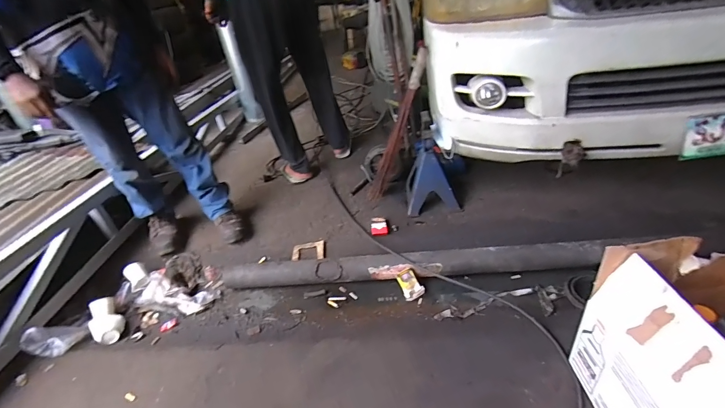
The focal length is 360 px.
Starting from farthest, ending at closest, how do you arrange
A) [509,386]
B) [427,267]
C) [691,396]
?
[427,267], [509,386], [691,396]

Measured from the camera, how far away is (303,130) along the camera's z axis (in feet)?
8.127

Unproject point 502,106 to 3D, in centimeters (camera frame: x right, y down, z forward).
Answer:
(49.3, -34.2, 127.6)

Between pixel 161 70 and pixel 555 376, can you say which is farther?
pixel 161 70

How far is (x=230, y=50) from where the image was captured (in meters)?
2.430

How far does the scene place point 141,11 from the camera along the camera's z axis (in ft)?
4.198

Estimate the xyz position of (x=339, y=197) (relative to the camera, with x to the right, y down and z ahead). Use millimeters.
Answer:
(-109, -33, 1736)

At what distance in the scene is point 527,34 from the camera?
1.101 m

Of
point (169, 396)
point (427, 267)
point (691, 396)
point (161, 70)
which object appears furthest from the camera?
point (161, 70)

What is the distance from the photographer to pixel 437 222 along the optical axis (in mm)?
1490

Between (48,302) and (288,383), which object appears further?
(48,302)

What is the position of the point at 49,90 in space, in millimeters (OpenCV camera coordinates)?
(-977, -353, 1131)

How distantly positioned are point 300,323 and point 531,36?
3.769ft

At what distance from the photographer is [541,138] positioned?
117.1 cm

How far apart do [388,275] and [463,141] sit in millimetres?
591

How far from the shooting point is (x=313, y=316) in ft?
4.036

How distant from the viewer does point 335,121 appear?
1941 mm

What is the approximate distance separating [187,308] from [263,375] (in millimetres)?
482

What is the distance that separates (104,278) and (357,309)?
3.589 feet

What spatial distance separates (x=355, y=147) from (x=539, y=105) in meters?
1.383

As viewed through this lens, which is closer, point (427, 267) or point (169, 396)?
point (169, 396)

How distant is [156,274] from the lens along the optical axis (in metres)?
1.451

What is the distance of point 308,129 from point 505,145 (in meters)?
1.491
